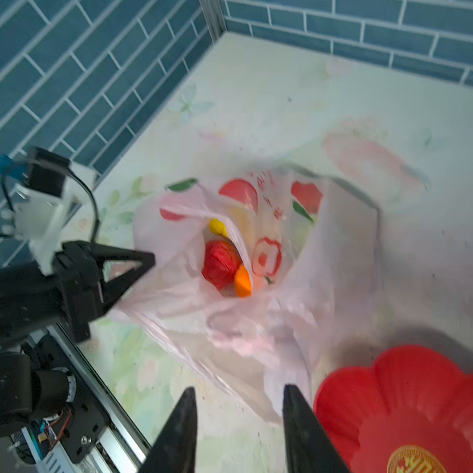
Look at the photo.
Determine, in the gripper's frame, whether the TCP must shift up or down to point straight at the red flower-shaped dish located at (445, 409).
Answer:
Down
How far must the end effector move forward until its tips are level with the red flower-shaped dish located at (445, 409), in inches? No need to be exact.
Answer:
5 in
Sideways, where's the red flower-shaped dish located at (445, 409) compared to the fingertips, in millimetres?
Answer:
Right 236 mm
